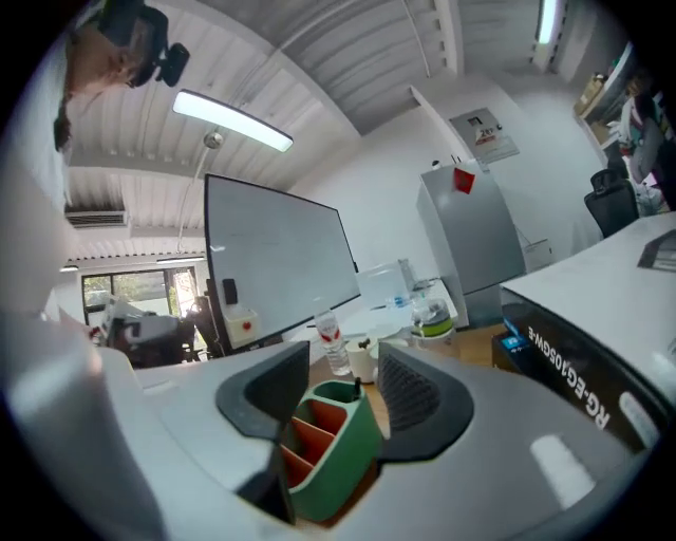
point (260, 243) depth value ... 0.84 m
point (419, 271) depth value ... 1.55 m
point (332, 170) depth value ... 2.16 m
point (483, 311) depth value ... 0.81 m
point (358, 227) depth value ... 1.96 m
point (246, 145) depth value ... 1.67 m
point (483, 311)–point (358, 227) distance ... 1.55 m
